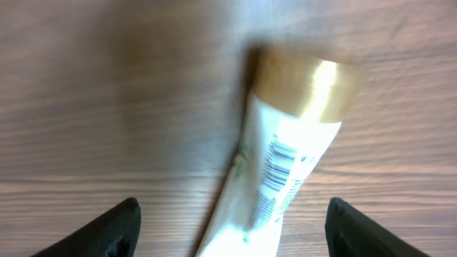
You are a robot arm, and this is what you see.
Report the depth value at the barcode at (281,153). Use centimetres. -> 11.4
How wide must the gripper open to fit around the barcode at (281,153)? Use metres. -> 0.013
